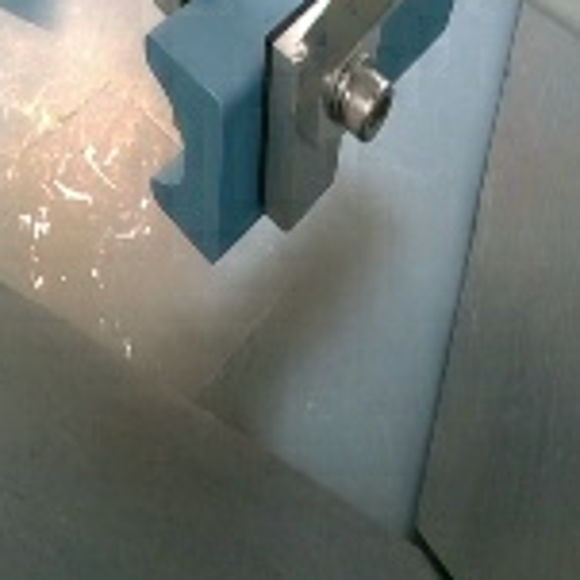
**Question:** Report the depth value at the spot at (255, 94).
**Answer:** 12.5 cm

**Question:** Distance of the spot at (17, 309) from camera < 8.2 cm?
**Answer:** no

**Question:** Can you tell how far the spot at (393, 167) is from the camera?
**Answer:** 23.1 cm

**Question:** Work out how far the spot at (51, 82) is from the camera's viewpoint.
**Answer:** 22.2 cm

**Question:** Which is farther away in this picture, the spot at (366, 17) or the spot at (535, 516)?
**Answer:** the spot at (535, 516)

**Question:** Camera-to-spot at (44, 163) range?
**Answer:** 20.4 cm

